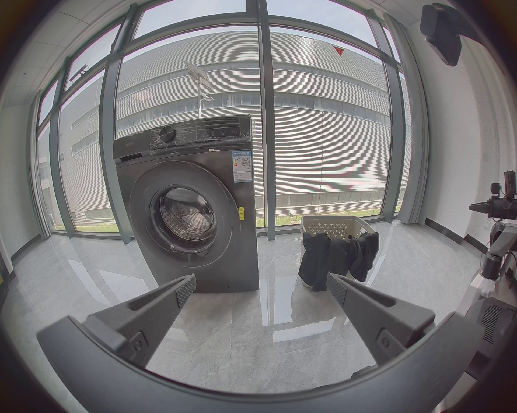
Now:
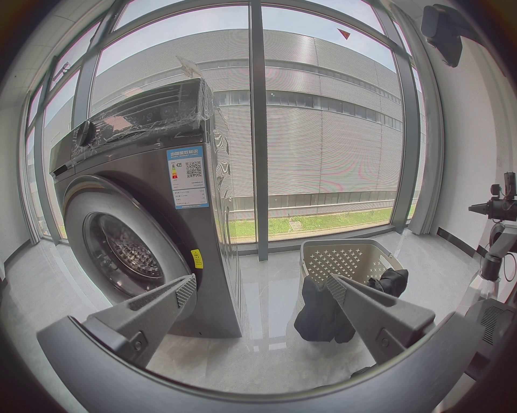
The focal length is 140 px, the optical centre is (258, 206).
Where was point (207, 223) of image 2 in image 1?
[250, 190]
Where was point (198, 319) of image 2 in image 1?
[230, 269]
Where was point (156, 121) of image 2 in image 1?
[228, 136]
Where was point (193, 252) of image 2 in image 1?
[240, 208]
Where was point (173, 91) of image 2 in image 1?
[235, 120]
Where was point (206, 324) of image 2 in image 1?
[235, 275]
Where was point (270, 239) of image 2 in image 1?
[277, 225]
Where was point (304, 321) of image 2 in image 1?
[305, 263]
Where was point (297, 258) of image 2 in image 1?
[299, 238]
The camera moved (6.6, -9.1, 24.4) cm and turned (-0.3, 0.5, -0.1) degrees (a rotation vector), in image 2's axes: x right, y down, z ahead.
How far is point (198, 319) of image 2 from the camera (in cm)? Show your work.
Match in image 1: (230, 269)
Lens distortion: too large to triangulate
Depth by eye ≈ 37.2 cm
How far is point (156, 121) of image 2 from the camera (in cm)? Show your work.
Match in image 1: (228, 136)
Lens distortion: too large to triangulate
Depth by eye ≈ 17.9 cm
